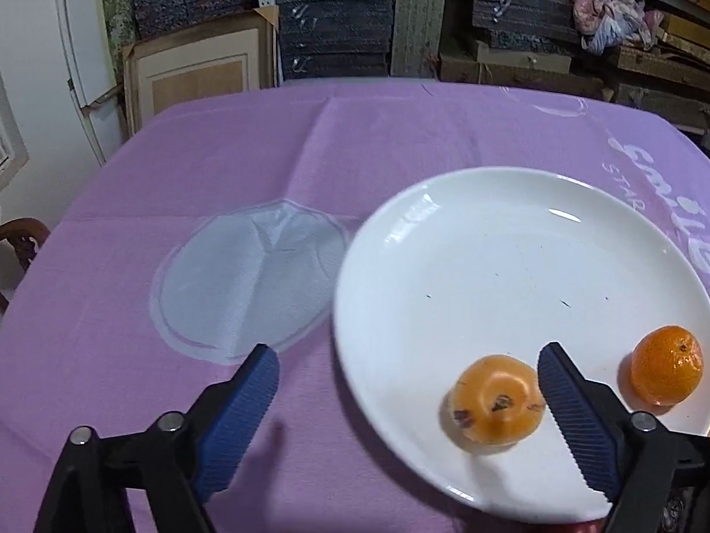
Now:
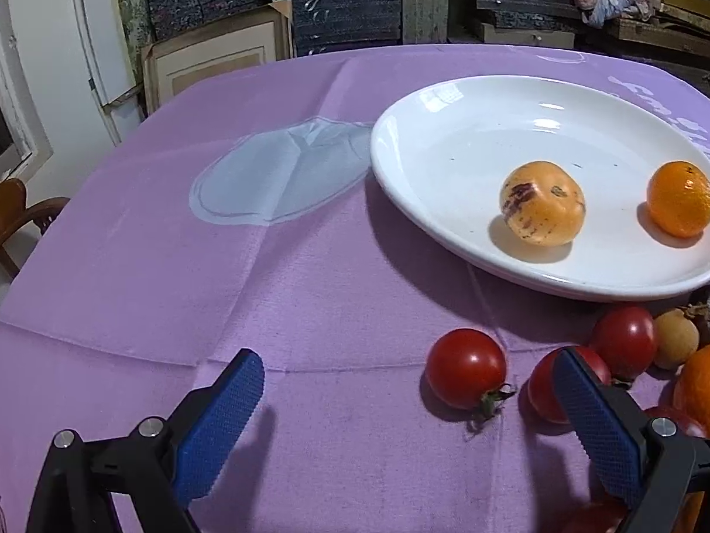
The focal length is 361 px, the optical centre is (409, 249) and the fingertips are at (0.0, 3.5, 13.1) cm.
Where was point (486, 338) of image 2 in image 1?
out of view
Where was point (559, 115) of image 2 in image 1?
[553, 222]
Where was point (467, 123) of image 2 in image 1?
[446, 240]
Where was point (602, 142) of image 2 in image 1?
[595, 260]
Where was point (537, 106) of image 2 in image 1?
[528, 210]
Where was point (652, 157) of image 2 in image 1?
[650, 282]
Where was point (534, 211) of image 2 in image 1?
[479, 428]
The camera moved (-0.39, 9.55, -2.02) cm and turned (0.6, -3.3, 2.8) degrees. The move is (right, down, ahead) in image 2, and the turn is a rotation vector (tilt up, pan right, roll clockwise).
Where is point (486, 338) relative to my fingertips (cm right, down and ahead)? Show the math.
Match in image 1: out of view, so can't triangulate
Depth ~ 12.9 cm
Right of the camera ~ 2.9 cm
Down from the camera ~ 3.3 cm
Offset = (right, down, depth) - fingertips = (2.9, 3.3, 12.9) - (0.0, 3.5, 13.1) = (2.9, -0.2, -0.2) cm
Between the fingers? maybe
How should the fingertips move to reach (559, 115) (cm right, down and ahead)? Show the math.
Match in image 1: (553, 222)
Lens distortion: too large to triangulate
Depth ~ 29.2 cm
Right of the camera ~ 13.6 cm
Down from the camera ~ -12.2 cm
Offset = (right, down, depth) - fingertips = (13.6, -12.2, 29.2) - (0.0, 3.5, 13.1) = (13.6, -15.7, 16.1) cm
Between the fingers? no
